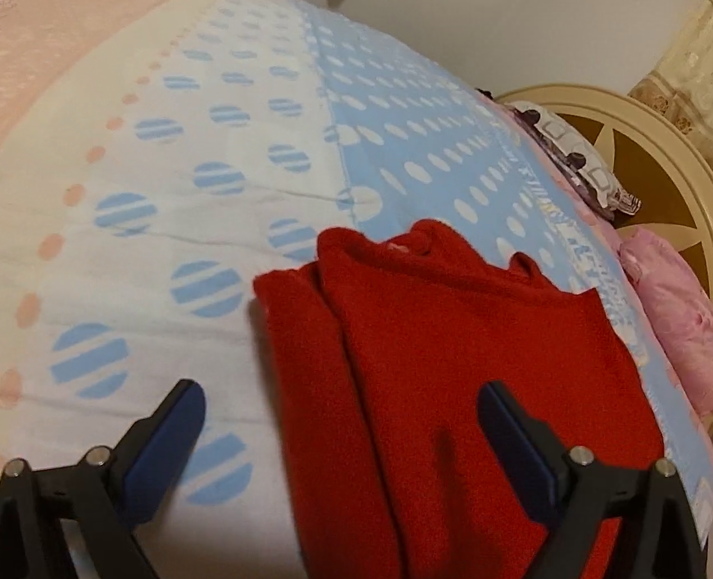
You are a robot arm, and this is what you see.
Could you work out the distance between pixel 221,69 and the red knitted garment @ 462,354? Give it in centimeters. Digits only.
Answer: 29.8
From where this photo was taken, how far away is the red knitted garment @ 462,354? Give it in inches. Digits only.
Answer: 6.4
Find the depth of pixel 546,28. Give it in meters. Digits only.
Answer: 1.312
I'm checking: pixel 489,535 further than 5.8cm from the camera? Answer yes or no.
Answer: yes
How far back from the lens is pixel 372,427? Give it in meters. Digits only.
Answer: 0.111
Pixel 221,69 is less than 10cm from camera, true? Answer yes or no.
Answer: no
